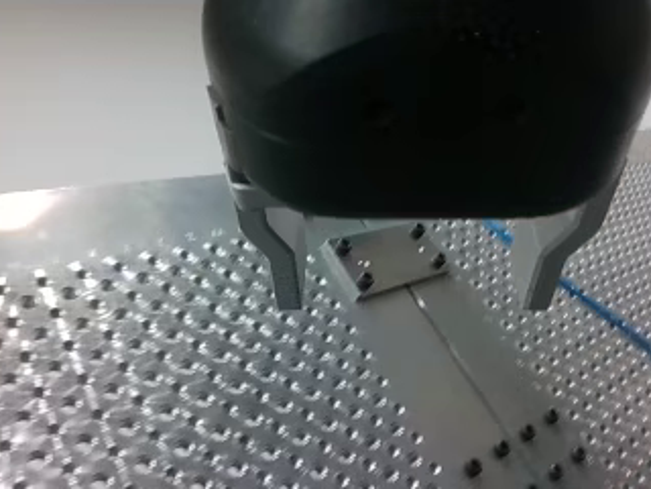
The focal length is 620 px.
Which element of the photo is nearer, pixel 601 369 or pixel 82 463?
pixel 82 463

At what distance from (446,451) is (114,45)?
393mm

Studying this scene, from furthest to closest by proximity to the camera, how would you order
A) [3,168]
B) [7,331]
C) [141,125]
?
[141,125], [3,168], [7,331]

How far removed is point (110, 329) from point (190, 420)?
0.064 metres

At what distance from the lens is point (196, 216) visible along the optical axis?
0.407 metres

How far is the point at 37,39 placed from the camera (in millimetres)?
469

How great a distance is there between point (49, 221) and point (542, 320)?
0.365 meters

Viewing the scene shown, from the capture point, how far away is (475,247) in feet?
1.702

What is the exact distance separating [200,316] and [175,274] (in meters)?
0.034

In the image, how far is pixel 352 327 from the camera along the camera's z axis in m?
0.403

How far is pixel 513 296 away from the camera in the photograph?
1.634 ft

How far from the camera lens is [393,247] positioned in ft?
1.529

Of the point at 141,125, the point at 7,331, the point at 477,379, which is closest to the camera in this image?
the point at 7,331

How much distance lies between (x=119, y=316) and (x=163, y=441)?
76 mm

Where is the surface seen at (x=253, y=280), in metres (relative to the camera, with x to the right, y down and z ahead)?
(-0.045, 0.022, 0.392)

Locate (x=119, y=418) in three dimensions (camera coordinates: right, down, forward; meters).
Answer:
(-0.098, 0.083, 0.302)

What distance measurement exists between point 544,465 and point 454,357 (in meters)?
0.091

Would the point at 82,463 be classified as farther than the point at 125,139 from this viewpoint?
No

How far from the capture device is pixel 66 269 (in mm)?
343

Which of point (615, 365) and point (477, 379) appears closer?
point (477, 379)

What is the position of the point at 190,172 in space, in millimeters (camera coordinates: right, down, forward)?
(-96, -51, 450)

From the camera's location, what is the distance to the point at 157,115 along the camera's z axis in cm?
47.4

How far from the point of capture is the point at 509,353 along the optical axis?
0.452 meters
